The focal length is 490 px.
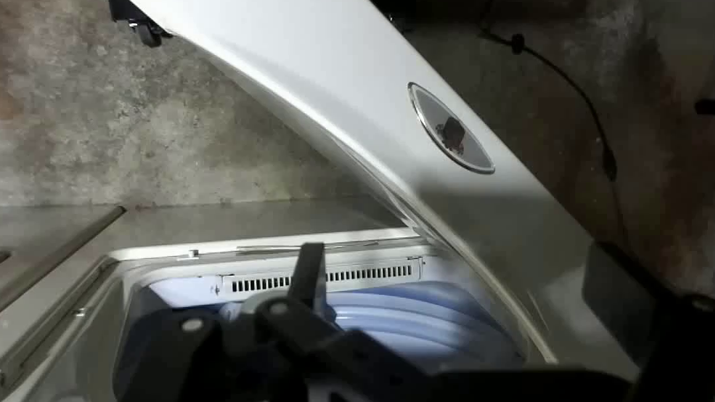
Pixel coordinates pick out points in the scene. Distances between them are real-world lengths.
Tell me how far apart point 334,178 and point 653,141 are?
37.38 inches

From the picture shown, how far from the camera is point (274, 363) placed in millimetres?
112

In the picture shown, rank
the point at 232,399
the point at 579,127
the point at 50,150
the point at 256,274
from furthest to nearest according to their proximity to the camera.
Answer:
1. the point at 579,127
2. the point at 50,150
3. the point at 256,274
4. the point at 232,399

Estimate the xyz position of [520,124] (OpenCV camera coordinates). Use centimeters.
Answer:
(44.1, -20.6, 130.8)

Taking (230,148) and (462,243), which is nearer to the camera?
(462,243)

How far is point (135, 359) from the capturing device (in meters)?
0.617

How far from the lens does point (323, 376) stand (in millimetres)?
91

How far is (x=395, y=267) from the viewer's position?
79.9 centimetres

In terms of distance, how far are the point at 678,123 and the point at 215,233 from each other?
53.32 inches

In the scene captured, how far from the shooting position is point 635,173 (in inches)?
55.63

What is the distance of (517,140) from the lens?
131.4cm

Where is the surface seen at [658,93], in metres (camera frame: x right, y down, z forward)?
(0.865, -0.309, 1.385)

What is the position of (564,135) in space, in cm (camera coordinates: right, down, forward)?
(57.4, -18.3, 134.2)

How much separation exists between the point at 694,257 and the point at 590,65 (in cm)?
71.7

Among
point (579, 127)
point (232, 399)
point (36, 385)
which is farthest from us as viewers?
point (579, 127)

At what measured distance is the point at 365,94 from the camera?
32.1 centimetres

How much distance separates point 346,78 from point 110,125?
0.912 metres

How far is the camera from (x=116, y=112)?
1057 mm

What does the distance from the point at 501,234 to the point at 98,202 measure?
0.983 metres

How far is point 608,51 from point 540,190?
1.148 m

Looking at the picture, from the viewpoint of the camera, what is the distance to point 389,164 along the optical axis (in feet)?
1.038

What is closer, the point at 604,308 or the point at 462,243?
the point at 604,308

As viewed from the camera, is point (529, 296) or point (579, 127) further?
point (579, 127)
